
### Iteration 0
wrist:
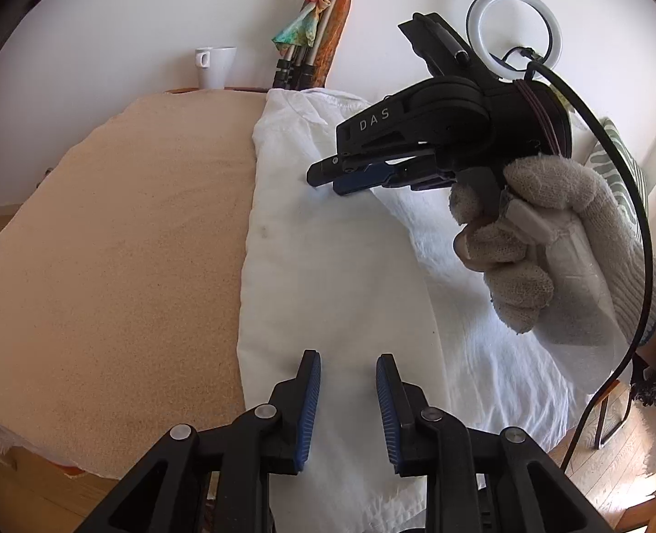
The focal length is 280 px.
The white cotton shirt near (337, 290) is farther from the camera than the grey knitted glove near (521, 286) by 4.2 cm.
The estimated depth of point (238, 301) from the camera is 14.9 cm.
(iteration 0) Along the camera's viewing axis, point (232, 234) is 18.2 cm out.
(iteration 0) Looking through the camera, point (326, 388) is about 11.9 cm away.

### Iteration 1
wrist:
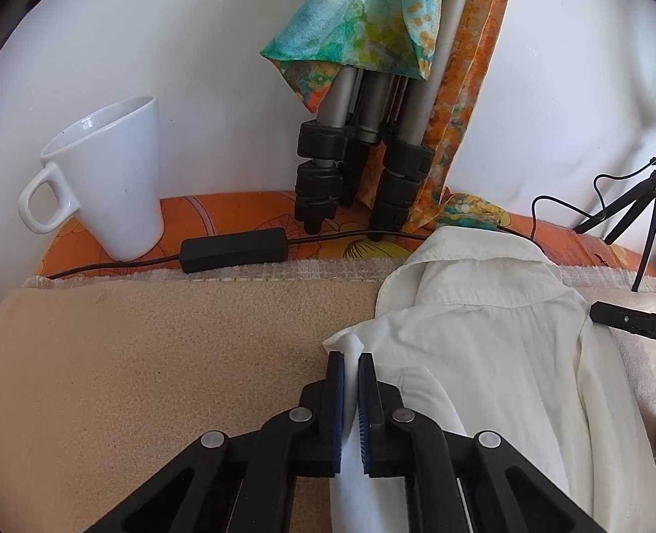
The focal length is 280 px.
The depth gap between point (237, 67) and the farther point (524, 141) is 5.0 cm.

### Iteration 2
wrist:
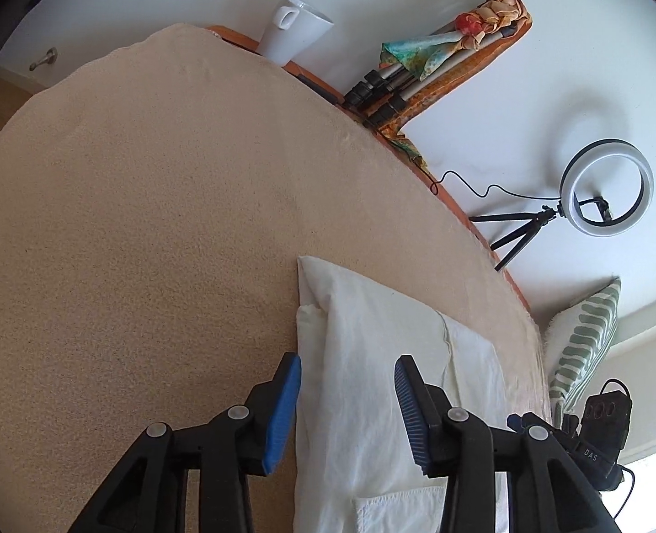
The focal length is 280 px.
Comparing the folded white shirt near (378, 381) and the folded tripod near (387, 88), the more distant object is the folded tripod.
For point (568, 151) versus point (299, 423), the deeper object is point (568, 151).
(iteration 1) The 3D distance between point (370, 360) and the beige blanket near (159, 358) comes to 9.9 cm.

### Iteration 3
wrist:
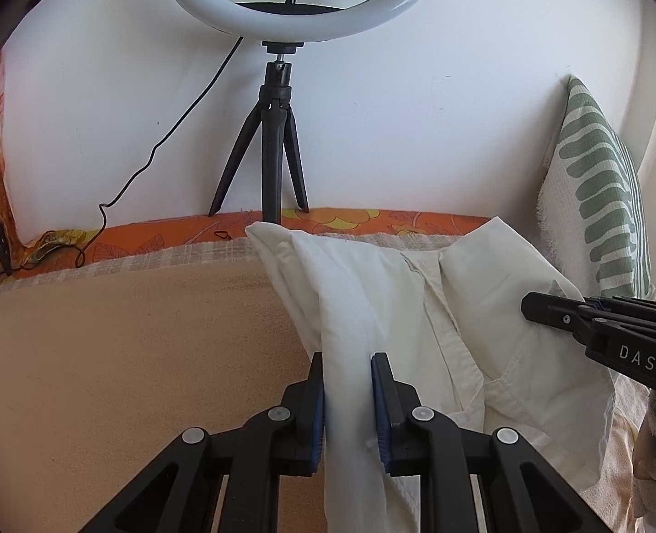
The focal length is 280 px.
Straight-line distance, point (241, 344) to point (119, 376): 10.3 cm.
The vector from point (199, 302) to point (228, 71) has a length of 24.3 cm.
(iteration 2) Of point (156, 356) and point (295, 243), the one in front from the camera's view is point (156, 356).
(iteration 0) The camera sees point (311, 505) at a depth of 8.4 cm.
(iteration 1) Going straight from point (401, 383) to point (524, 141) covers 24.0 cm.
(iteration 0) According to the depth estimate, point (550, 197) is 9.0 cm from the camera.
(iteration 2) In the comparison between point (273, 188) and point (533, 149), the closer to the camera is point (273, 188).
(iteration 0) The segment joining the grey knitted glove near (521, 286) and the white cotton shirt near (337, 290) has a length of 9.7 cm.
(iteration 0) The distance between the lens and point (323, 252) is 17.2 cm.
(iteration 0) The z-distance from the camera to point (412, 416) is 7.3 cm.
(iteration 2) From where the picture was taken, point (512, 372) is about 39.4 cm away.
